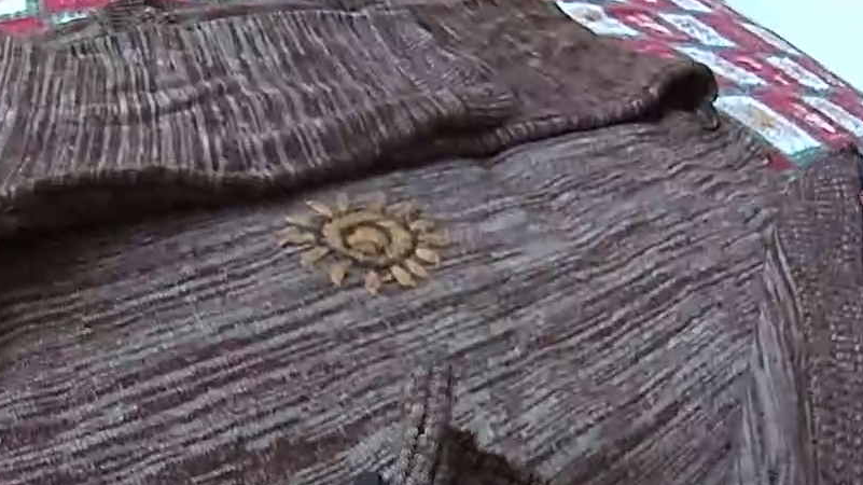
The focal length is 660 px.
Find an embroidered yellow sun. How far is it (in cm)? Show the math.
Pixel: (365, 241)
Edges: (282, 246), (441, 252)
Apparent size = sqrt((441 - 282)**2 + (252 - 246)**2) = 159 px
Real size ~ 5.5 cm
Distance = focal length * real size / apparent size = 660 * 5.5 / 159 = 22.8 cm
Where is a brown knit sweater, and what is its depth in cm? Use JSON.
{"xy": [240, 347], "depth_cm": 18.1}
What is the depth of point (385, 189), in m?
0.252
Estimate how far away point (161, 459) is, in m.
0.150
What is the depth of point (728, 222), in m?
0.281
